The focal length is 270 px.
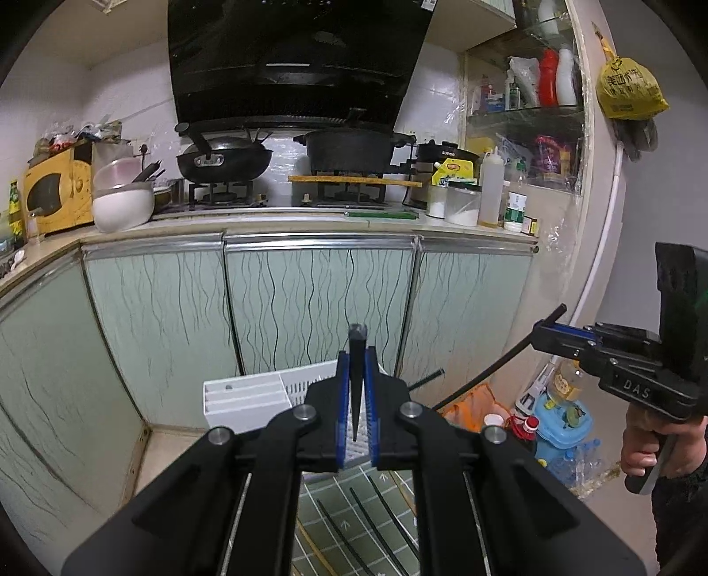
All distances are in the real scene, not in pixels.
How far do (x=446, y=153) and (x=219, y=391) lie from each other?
968 millimetres

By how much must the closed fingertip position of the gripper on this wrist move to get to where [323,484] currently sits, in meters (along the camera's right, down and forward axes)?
(-0.048, 0.266, 0.222)

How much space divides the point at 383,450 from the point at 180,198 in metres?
1.105

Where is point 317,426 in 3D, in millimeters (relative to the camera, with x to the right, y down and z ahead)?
(-11, 41, 77)

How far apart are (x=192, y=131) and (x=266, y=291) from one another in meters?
0.413

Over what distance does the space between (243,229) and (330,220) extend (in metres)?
0.194

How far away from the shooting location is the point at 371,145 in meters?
0.728

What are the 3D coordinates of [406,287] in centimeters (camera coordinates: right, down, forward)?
(13.3, -1.6, 68.4)

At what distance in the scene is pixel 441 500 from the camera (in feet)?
0.149

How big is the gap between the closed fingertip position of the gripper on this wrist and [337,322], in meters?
0.559

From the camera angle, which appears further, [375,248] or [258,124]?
[258,124]

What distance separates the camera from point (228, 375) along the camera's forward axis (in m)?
0.687

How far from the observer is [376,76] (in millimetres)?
751

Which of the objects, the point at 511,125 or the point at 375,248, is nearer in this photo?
the point at 375,248

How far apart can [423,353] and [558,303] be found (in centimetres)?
45.5

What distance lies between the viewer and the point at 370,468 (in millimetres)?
387

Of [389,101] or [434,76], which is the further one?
[434,76]

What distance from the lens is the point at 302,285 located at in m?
0.626

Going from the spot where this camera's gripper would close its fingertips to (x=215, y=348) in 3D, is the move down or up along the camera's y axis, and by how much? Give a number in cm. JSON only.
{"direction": "down", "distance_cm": 10.9}

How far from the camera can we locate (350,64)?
70.3cm

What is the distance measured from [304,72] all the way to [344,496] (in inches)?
45.90

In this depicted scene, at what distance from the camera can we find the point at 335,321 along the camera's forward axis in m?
0.684

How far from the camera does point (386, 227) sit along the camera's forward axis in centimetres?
61.0

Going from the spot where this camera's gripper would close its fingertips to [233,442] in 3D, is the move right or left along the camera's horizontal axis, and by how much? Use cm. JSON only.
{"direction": "left", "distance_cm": 3.5}

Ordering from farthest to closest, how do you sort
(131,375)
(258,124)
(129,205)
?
(258,124)
(131,375)
(129,205)

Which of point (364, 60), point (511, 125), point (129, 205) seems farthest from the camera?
point (511, 125)

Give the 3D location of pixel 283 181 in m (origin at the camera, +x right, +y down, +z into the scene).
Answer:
(-0.295, -0.469, 1.045)
